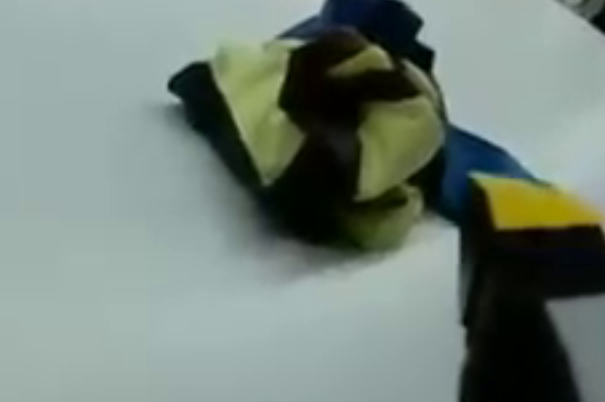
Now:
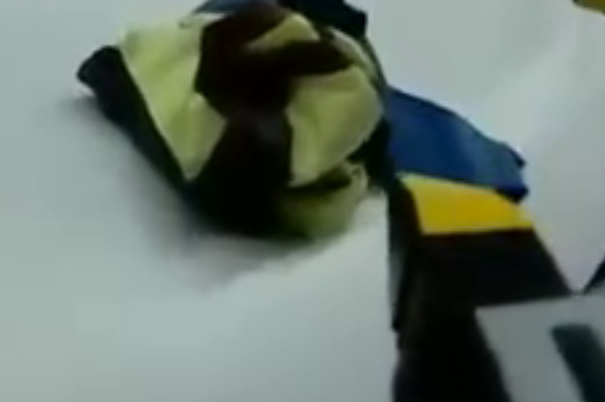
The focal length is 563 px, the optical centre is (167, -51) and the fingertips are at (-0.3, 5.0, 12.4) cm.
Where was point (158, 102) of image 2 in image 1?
[243, 114]
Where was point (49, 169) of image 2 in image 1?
[129, 171]
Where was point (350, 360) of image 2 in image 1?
[395, 362]
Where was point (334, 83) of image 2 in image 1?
[402, 110]
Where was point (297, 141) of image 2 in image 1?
[365, 159]
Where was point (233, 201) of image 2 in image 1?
[302, 210]
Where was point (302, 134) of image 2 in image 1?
[370, 153]
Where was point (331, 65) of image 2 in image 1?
[401, 93]
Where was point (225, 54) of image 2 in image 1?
[309, 76]
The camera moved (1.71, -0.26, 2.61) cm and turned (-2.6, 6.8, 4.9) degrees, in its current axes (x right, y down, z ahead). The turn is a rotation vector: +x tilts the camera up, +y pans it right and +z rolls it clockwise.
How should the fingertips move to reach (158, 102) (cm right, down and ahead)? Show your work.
Match in image 1: (243, 114)
Lens distortion: too large to triangulate
Estimated depth ≈ 28.7 cm
Right of the camera ≈ -0.5 cm
Down from the camera ≈ 8.0 cm
Offset = (right, down, depth) − fingertips = (-0.5, 8.0, 28.7) − (-0.3, 5.0, 12.4) = (-0.2, 3.0, 16.3) cm
Between the fingers? no
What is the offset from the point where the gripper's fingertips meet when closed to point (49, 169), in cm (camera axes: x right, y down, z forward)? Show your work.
Match in image 1: (129, 171)
Lens distortion: too large to triangulate
Estimated depth ≈ 26.8 cm
Right of the camera ≈ -6.0 cm
Down from the camera ≈ 11.2 cm
Offset = (right, down, depth) − fingertips = (-6.0, 11.2, 26.8) − (-0.3, 5.0, 12.4) = (-5.7, 6.2, 14.4) cm
Between the fingers? no
